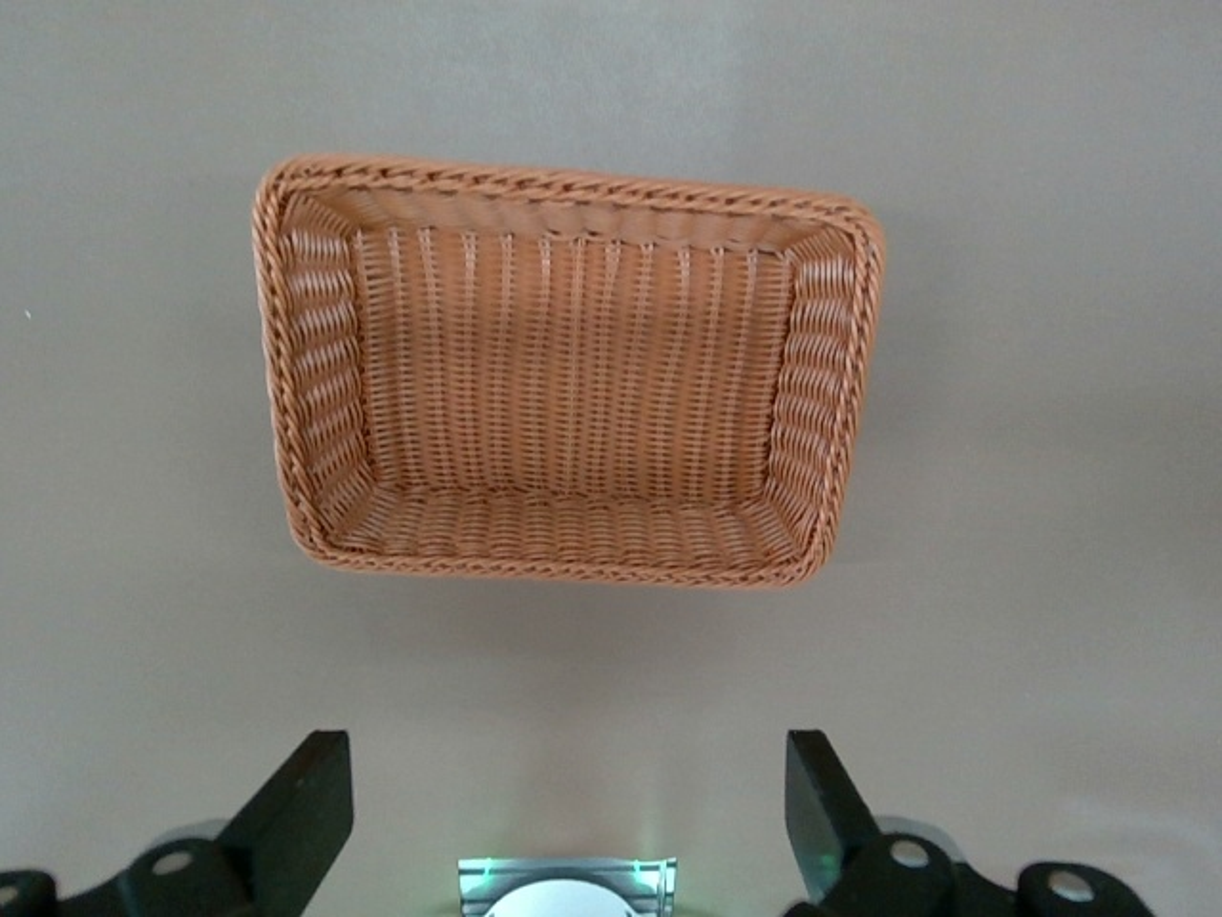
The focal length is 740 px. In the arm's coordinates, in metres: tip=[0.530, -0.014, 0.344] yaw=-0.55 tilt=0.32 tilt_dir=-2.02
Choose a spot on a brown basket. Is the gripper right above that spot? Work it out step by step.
Brown basket: at (541, 373)
Going straight down, the gripper lands at: (580, 353)
Offset right in the image ≈ -0.025 m
Offset up in the image ≈ -0.012 m
Image right, in the arm's axes = (cos(yaw), sin(yaw)) = (cos(-0.55), sin(-0.55)) = (0.853, -0.523)
Image up, in the arm's axes = (-sin(yaw), cos(yaw)) = (0.523, 0.853)
Move = offset right * image right + offset up * image up = -0.025 * (0.853, -0.523) + (-0.012) * (0.523, 0.853) = (-0.028, 0.003) m
New position = tip + move = (0.530, -0.014) + (-0.028, 0.003) = (0.502, -0.011) m
Length of the move = sqrt((-0.028)^2 + 0.003^2) = 0.028 m
Lined up (within 0.02 m)? 0.028 >= 0.02, so no
